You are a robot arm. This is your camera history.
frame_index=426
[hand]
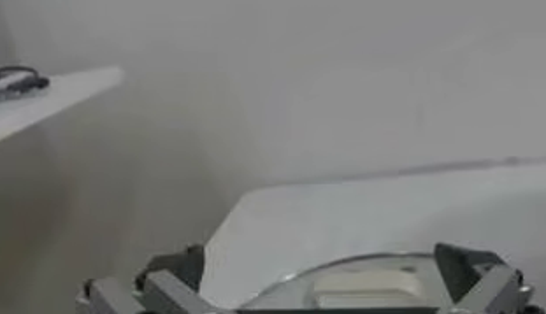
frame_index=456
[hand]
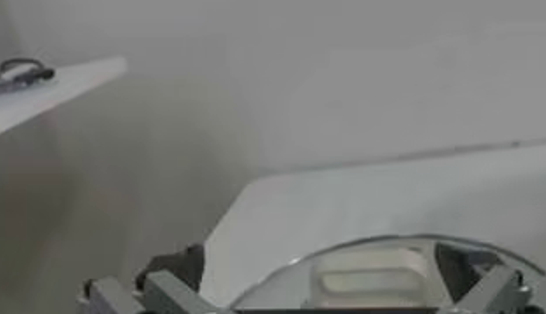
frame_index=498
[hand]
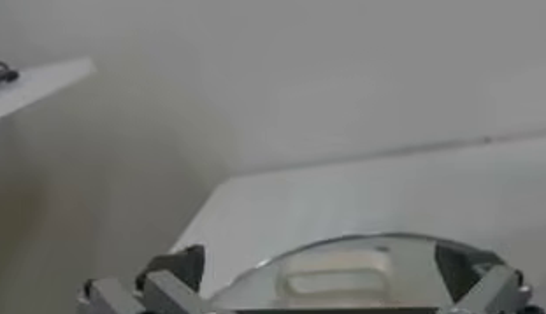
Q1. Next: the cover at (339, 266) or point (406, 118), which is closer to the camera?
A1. cover at (339, 266)

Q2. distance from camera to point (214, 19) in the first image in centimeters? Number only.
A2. 74.2

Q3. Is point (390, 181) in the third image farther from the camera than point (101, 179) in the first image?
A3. no

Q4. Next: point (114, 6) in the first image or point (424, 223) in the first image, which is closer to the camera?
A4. point (424, 223) in the first image

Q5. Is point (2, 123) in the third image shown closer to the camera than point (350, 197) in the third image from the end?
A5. no

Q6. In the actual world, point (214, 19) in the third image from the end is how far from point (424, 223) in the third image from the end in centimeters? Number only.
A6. 36.6

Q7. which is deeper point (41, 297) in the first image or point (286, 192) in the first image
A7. point (41, 297) in the first image

